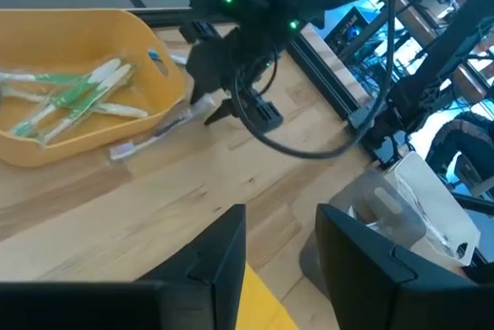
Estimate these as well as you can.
(1) What depth would a depth sensor at the camera report for the toothbrush at pixel <59, 101>?
Solution: 34.4 cm
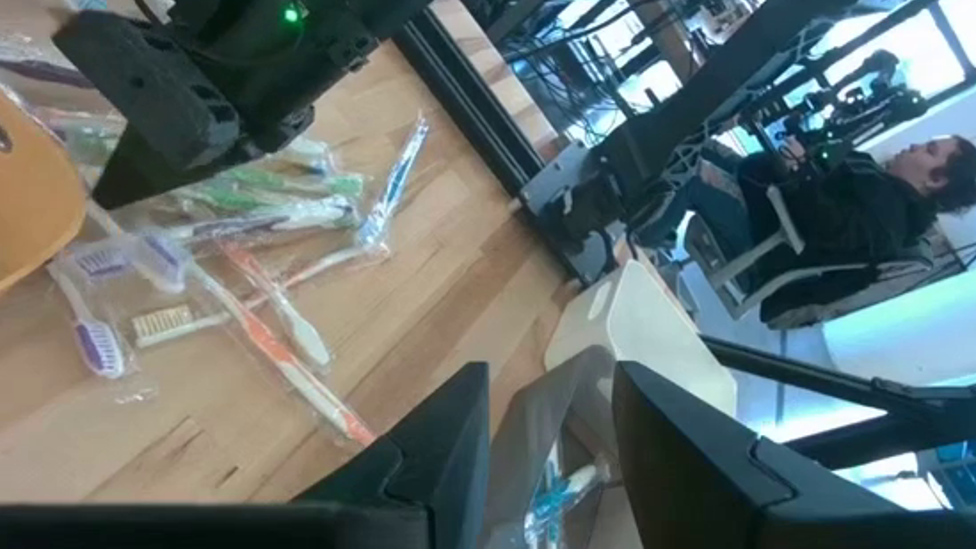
(2) What depth would a depth sensor at the camera report for the toothbrush at pixel <304, 336>?
Solution: 36.4 cm
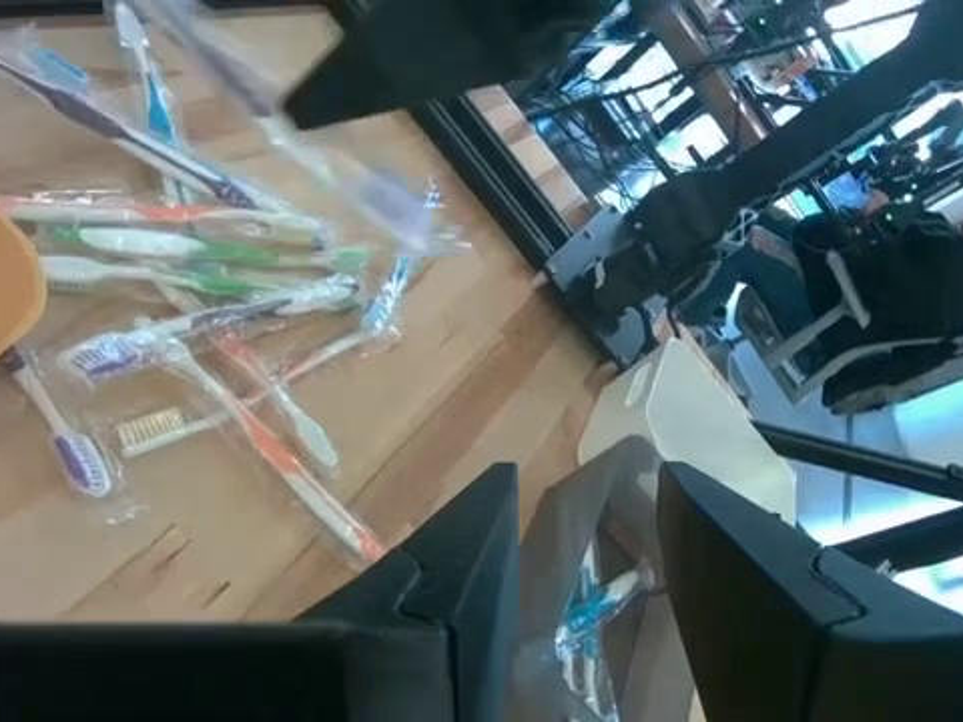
(3) What depth would a depth sensor at the camera report for the toothbrush at pixel <87, 470>?
Solution: 28.2 cm
